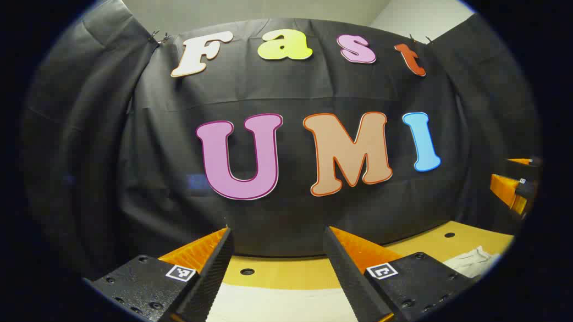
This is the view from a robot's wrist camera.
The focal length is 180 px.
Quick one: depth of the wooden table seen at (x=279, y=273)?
0.530 meters.
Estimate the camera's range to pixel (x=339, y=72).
0.588 meters.
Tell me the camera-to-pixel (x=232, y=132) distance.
0.580 meters.
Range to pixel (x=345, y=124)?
0.588 meters.
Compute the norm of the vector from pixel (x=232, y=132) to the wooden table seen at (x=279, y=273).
0.611 meters.
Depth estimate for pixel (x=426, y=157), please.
0.587 meters.
